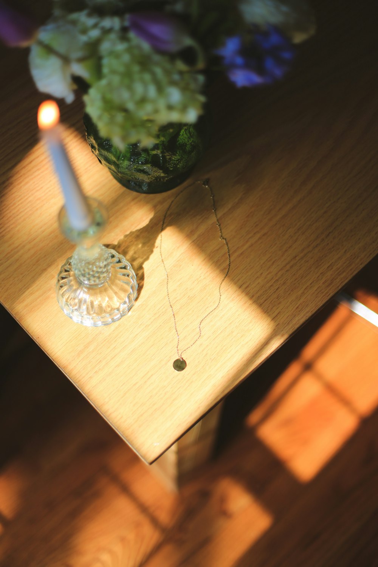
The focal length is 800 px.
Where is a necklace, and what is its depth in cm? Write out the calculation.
Position in the image: (180, 359)
Opposite edges: (183, 369), (202, 181)
Size in the image = √((202 − 183)² + (369 − 181)²) = 189 px
True size ≈ 19.5 cm
Depth = focal length × true size / size in the image = 800 × 19.5 / 189 = 82.5 cm
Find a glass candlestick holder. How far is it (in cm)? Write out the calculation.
Position in the image: (95, 275)
Opposite edges: (87, 199), (101, 325)
Size in the image = √((101 − 87)² + (325 − 199)²) = 127 px
True size ≈ 13.3 cm
Depth = focal length × true size / size in the image = 800 × 13.3 / 127 = 83.8 cm
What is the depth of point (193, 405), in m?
0.809
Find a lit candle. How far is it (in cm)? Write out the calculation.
Position in the image: (63, 166)
Opposite edges: (42, 103), (83, 230)
Size in the image = √((83 − 42)² + (230 − 103)²) = 133 px
True size ≈ 10.8 cm
Depth = focal length × true size / size in the image = 800 × 10.8 / 133 = 65.0 cm
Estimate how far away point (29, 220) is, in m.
0.895
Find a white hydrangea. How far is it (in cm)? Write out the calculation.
Position in the image: (140, 92)
Opposite edges: (97, 81), (201, 109)
Size in the image = √((201 − 97)² + (109 − 81)²) = 108 px
True size ≈ 8.9 cm
Depth = focal length × true size / size in the image = 800 × 8.9 / 108 = 65.9 cm
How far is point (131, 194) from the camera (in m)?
0.908
